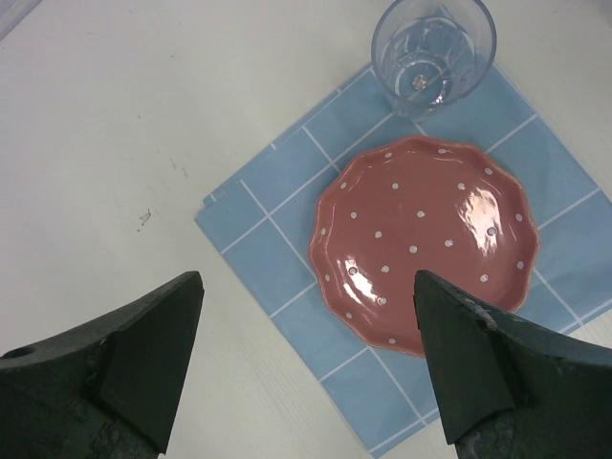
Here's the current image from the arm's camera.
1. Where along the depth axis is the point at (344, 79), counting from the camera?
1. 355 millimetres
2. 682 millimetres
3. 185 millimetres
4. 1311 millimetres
1.
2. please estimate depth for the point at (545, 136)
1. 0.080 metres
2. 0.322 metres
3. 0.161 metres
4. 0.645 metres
2.
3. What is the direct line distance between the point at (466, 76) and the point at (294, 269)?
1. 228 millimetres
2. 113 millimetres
1.
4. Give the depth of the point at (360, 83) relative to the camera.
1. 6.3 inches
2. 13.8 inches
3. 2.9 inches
2.
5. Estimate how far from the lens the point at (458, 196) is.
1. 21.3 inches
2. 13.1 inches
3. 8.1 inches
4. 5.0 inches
2.
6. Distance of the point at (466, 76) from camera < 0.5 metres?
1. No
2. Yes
2.
